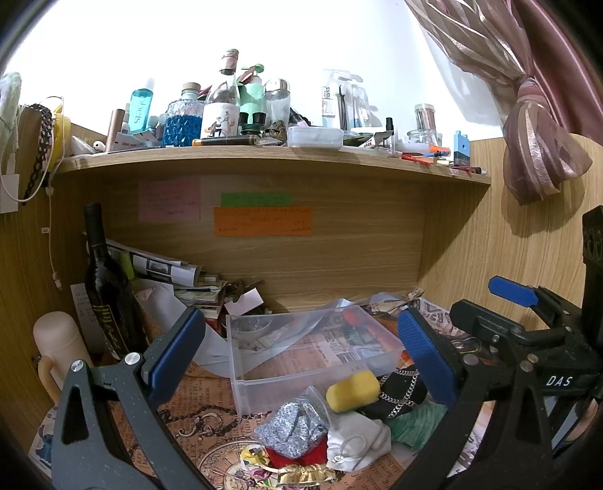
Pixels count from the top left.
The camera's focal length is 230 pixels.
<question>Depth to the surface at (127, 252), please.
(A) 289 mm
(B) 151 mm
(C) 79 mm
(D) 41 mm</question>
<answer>A</answer>
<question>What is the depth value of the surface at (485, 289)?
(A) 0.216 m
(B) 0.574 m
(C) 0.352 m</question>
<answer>C</answer>
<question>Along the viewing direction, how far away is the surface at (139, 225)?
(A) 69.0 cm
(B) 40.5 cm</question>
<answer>B</answer>
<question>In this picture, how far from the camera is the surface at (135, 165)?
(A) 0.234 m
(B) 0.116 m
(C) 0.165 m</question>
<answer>A</answer>
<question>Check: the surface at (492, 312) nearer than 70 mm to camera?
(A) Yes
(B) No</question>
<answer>B</answer>
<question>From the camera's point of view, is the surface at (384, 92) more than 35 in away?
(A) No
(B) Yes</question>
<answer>A</answer>
